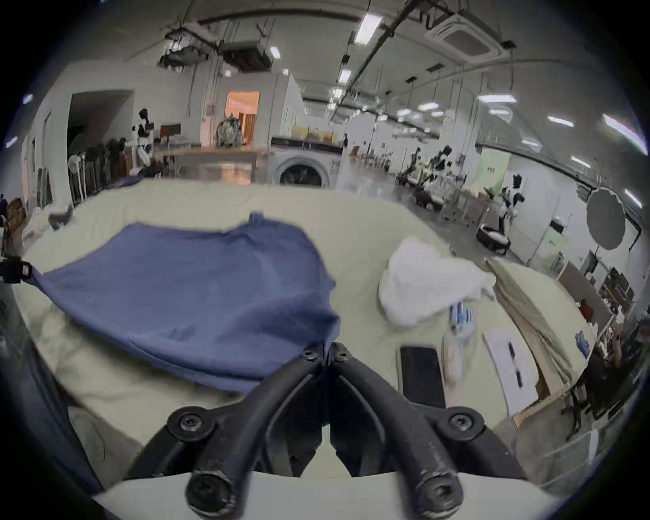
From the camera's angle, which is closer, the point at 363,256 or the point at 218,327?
the point at 218,327

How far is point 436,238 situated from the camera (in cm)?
75.0

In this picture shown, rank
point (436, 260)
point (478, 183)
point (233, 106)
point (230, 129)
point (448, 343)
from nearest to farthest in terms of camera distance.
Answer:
point (448, 343) < point (436, 260) < point (230, 129) < point (478, 183) < point (233, 106)

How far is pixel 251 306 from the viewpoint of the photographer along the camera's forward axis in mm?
291

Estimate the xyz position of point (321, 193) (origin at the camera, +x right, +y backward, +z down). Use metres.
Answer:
(-0.018, -0.942, -0.337)

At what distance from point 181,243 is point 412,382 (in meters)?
0.580

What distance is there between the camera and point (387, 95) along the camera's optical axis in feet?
17.715

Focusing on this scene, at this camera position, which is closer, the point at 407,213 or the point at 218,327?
the point at 218,327

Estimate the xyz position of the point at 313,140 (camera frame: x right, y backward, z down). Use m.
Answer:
(-0.089, -1.311, -0.931)

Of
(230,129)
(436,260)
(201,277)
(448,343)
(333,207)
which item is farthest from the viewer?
(230,129)

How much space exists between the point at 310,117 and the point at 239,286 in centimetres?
815.3

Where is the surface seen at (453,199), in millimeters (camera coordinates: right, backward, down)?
(4000, -4953, -1885)

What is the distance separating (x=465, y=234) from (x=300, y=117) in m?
7.035

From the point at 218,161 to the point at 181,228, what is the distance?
3.681 ft

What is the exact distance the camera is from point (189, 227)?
0.486m

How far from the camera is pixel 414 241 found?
62.9cm

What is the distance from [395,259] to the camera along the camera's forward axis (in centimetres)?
50.6

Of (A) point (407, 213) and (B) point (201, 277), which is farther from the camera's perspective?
(A) point (407, 213)

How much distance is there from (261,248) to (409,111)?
848.5cm

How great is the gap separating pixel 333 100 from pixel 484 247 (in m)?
7.122

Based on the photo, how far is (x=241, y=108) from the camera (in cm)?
457.6

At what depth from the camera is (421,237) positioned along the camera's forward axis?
0.707 meters

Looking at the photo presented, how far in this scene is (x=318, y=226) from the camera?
0.614m
